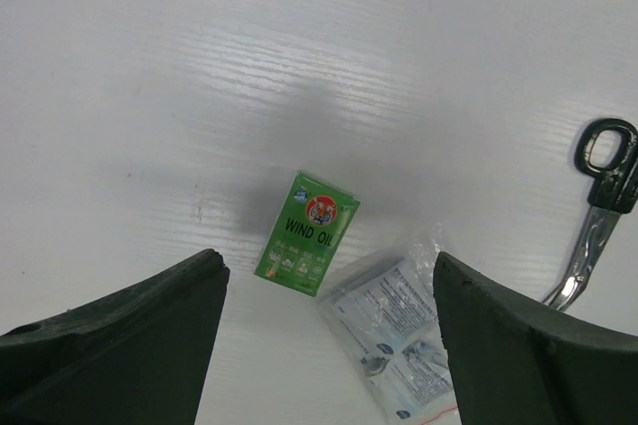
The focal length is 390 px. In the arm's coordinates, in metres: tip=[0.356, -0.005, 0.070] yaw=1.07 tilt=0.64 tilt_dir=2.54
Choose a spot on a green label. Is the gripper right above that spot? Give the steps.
Green label: at (319, 208)
Spot straight below the gripper: (325, 224)
Error right in the picture ≈ -0.003 m
Error up in the picture ≈ 0.009 m
Picture right, in the arm's axes = (cos(yaw), sin(yaw)) = (cos(1.07), sin(1.07)) = (0.480, 0.877)
Picture up, in the arm's axes = (-sin(yaw), cos(yaw)) = (-0.877, 0.480)
Move = error right × picture right + error up × picture up = -0.003 × (0.480, 0.877) + 0.009 × (-0.877, 0.480) = (-0.009, 0.002) m
Goal = tip + move = (0.356, -0.005) + (-0.009, 0.002) = (0.347, -0.003) m
Distance to move = √((-0.009)² + 0.002²) = 0.009 m
Lined up (within 0.02 m)? 0.009 < 0.02, so yes
